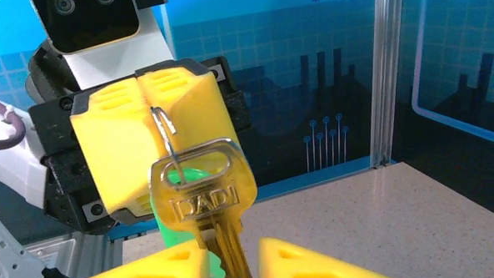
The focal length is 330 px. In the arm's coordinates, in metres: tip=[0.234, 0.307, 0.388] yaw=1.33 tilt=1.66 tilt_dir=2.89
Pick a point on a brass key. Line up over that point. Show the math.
Brass key: pixel (207, 189)
Spot straight below the gripper: (233, 254)
Offset right in the image ≈ -0.003 m
Offset up in the image ≈ -0.005 m (measured in the arm's xy plane; from this camera angle, the point appears above the landing spot)
Image right, in the arm's axes = (cos(yaw), sin(yaw)) = (cos(1.33), sin(1.33)) = (0.238, 0.971)
Image up, in the arm's axes = (-sin(yaw), cos(yaw)) = (-0.971, 0.238)
Move = offset right × image right + offset up × image up = -0.003 × (0.238, 0.971) + (-0.005) × (-0.971, 0.238) = (0.004, -0.004) m
New position = tip + move = (0.234, 0.307) + (0.004, -0.004) = (0.238, 0.303) m
Distance to move = √(0.004² + (-0.004)²) = 0.006 m
Already lined up (within 0.02 m)? 0.006 < 0.02, so yes
